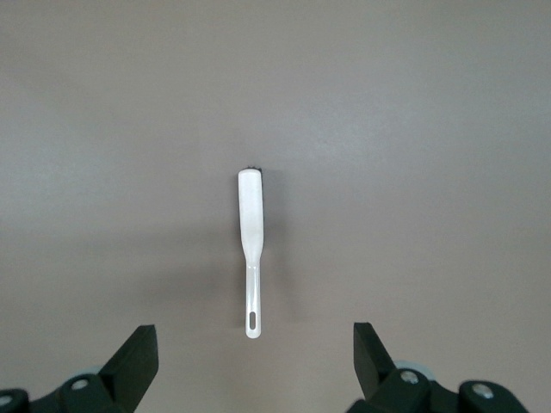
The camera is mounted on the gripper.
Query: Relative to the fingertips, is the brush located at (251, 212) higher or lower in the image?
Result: The brush located at (251, 212) is higher in the image.
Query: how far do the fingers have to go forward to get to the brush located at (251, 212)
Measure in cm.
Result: 40.5 cm or so.
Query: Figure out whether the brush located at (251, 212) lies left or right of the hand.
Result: That's left.
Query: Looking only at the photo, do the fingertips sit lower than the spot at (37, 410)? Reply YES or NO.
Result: NO.
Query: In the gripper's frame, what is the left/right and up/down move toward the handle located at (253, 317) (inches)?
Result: In the gripper frame, pointing the fingers straight at the handle located at (253, 317) calls for a shift of 1.0 in left and 6.8 in down.
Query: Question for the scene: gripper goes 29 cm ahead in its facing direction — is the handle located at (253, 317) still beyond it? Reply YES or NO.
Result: YES
